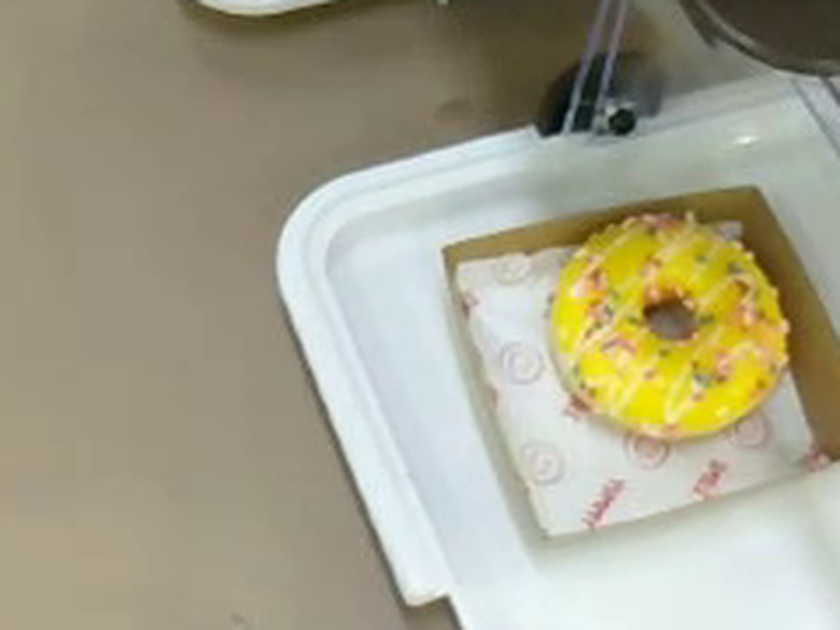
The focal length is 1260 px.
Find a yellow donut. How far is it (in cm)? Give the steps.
Pixel: (694, 383)
Endpoints: (551, 325), (785, 325)
Size in pixels = 785 - 551 = 234 px
True size ~ 9.3 cm
Distance from the camera = focal length * true size / size in pixels = 1260 * 9.3 / 234 = 50.1 cm
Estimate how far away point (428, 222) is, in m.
0.524
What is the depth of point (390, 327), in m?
0.504
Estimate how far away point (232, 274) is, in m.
0.516
